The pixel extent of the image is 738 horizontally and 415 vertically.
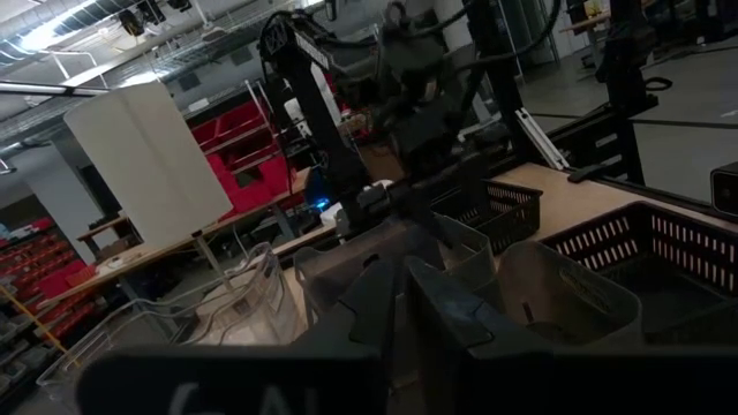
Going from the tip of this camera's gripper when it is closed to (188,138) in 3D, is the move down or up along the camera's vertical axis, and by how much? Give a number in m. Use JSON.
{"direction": "up", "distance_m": 0.151}

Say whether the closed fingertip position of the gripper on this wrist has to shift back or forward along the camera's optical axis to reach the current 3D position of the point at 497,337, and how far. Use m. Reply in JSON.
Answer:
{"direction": "back", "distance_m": 0.048}

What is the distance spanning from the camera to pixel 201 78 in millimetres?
4590

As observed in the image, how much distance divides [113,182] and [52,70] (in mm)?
4713

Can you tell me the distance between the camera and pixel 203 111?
177.27 inches

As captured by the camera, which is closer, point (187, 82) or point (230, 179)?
point (230, 179)

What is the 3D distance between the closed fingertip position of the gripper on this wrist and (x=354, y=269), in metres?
0.332

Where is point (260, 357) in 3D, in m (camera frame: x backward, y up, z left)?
(-0.033, -0.013, 0.010)

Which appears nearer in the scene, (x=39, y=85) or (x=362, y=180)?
(x=362, y=180)

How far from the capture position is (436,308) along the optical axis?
0.074 meters

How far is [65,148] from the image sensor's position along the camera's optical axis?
4.380 metres

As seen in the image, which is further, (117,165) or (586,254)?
(117,165)

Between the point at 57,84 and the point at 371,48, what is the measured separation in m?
4.920

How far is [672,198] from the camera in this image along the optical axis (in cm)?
44.6

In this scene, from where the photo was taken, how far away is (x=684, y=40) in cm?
399.0

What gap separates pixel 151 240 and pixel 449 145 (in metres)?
0.537

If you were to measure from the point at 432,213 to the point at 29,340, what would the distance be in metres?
4.267

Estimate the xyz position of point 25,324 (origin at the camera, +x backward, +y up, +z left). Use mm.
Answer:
(-3143, -964, 2943)

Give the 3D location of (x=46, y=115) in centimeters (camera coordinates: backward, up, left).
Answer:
(-413.9, 106.9, 364.8)

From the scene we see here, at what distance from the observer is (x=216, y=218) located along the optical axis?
0.668 meters

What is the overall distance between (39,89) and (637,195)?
5158 mm

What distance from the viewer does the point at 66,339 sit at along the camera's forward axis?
3.119 metres

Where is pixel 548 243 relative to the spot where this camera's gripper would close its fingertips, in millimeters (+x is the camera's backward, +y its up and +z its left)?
(-271, -14, -170)

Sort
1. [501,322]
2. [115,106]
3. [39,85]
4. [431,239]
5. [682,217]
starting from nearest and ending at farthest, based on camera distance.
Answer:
[501,322]
[682,217]
[431,239]
[115,106]
[39,85]

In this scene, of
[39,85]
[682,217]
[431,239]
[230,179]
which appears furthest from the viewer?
[39,85]

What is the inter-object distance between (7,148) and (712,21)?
25.425 ft

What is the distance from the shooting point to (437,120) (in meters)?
0.378
